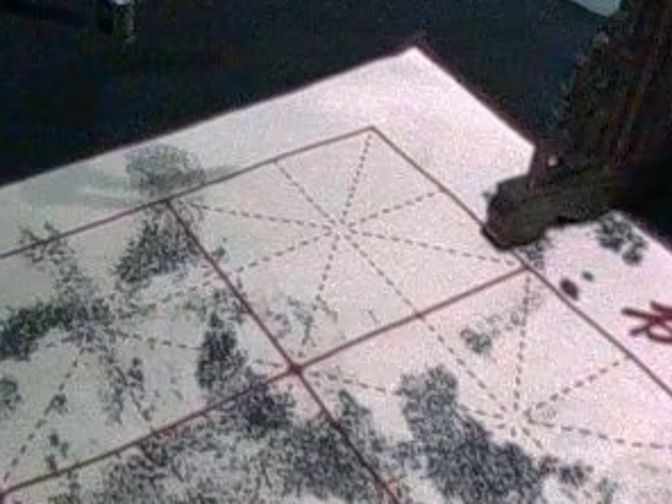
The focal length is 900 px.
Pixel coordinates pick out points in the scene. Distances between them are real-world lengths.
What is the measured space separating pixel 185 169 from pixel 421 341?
12.6 centimetres

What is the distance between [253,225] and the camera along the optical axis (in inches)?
13.24

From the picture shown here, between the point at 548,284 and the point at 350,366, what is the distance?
0.263 ft

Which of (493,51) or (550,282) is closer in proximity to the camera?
(550,282)

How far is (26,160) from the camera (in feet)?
1.18

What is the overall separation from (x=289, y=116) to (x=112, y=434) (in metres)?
0.17

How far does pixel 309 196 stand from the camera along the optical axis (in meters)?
0.35

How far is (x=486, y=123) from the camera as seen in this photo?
1.275 feet

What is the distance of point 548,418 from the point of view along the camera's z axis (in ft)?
0.91

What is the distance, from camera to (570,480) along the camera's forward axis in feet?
0.85

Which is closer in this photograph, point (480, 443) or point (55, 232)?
point (480, 443)

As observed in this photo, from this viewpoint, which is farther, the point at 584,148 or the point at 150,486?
the point at 584,148

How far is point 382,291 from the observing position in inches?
12.35

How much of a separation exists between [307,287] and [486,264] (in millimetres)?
66

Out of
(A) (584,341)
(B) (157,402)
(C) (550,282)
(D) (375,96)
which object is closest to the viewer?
(B) (157,402)

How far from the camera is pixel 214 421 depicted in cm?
27.1

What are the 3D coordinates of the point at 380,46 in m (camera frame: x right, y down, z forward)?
(0.021, -0.098, 0.432)

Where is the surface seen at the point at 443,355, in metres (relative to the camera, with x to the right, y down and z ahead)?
(0.035, 0.034, 0.294)

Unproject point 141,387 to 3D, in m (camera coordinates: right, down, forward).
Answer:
(-0.061, 0.043, 0.279)

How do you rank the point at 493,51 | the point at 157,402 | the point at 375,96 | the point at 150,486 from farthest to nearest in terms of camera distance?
the point at 493,51, the point at 375,96, the point at 157,402, the point at 150,486

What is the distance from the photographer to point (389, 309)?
1.009ft

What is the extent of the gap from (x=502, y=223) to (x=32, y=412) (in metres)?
0.17

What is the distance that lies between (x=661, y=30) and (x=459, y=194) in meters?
0.10
